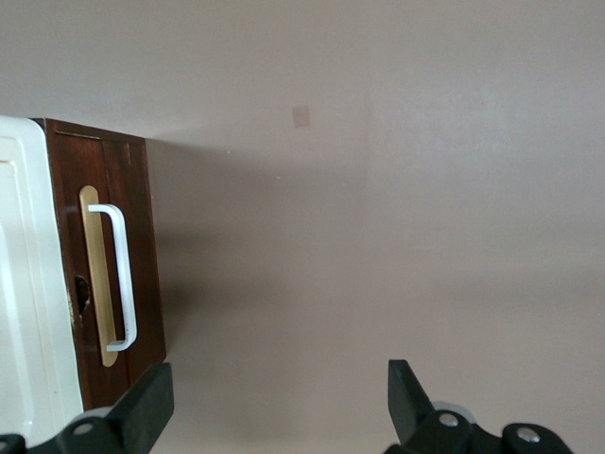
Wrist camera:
Operator: distance from camera to the spot at x=178, y=211? Tell me briefly.
Robot: Somewhere near 551 mm.
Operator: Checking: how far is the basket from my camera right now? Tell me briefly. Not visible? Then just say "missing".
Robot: missing
Operator: Tell me how far into the scene the spot at x=456, y=436 sits, measured from the camera. Tell me briefly.
Robot: It's 96 mm away.
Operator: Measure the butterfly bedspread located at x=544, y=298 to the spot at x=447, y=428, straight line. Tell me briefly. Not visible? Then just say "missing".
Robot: missing
Operator: Camera-to-handle range? Tell me briefly. Not visible? Then just say "missing".
Robot: Roughly 408 mm from the viewpoint.
